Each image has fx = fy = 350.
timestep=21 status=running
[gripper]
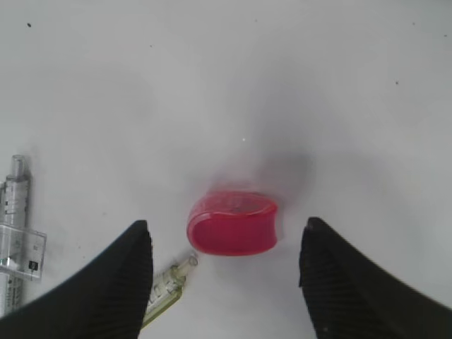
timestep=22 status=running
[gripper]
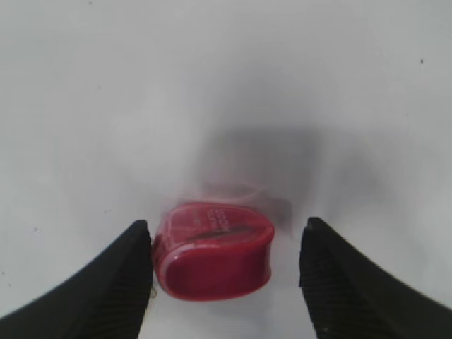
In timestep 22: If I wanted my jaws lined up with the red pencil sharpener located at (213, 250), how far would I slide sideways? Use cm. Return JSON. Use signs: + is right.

{"right_cm": -0.3}

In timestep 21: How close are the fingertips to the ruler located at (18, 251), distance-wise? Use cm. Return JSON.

{"result_cm": 13.2}

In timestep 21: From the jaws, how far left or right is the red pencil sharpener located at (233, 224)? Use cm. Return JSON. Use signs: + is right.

{"right_cm": 0.4}

